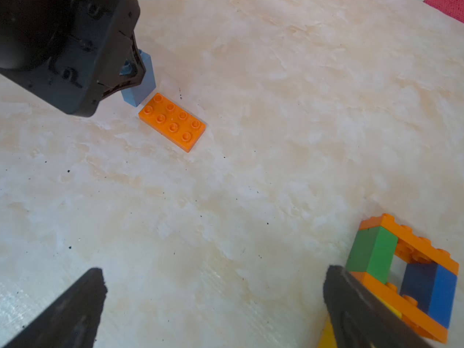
Looking at the image, how far left or right of the fingertips is the green brick seen at column 373, row 249? Roughly is fine.
Right 0.13 metres
Looking at the image, how far left or right of the fingertips is the long orange lego brick seen at column 414, row 248? Roughly is fine.
Right 0.17 metres
Looking at the image, how far left or right of the fingertips is the blue brick seen at column 429, row 284? Roughly is fine.
Right 0.17 metres
Tell me whether the jaws would still fall short of the long orange lego brick seen at column 414, row 248 once pushed 0.06 metres along their axis.
Yes
Distance the end effector must still advance to draw even with the green brick seen at column 373, row 249? Roughly is fine.
About 0.08 metres
